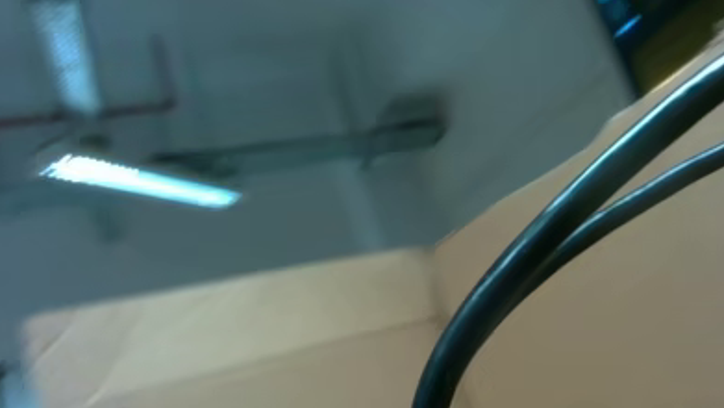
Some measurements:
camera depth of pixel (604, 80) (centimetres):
299
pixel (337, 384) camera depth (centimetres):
101
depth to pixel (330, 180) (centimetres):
462
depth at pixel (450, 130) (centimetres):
415
